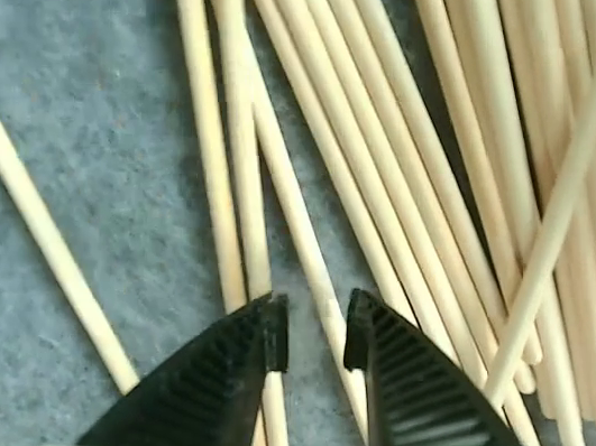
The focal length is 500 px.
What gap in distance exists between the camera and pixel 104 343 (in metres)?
0.139

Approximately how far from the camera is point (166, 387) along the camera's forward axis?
0.304 feet

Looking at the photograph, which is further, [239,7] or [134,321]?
[134,321]

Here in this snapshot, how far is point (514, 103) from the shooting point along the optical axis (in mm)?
122

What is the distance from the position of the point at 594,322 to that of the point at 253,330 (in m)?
0.092

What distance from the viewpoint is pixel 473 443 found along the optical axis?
7.9cm

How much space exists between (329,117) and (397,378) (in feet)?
0.209

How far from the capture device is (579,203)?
12.7cm

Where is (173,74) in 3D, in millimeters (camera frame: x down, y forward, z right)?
(-36, 123, -30)

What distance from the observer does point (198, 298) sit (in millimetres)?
137

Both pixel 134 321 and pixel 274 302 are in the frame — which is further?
pixel 134 321

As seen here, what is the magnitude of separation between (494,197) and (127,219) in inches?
3.69

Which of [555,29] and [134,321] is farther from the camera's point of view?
[134,321]

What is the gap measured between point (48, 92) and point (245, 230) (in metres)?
0.057

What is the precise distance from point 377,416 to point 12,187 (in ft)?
0.334

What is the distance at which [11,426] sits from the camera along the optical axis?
0.147 m

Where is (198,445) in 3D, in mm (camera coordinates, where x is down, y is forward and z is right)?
(35, 81, -15)

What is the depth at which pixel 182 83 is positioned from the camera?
0.406 feet

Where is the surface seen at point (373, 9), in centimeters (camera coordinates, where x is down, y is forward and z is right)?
(-5.1, 11.8, 1.8)

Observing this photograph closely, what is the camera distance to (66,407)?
5.73 inches

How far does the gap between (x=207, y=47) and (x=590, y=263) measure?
0.112 metres
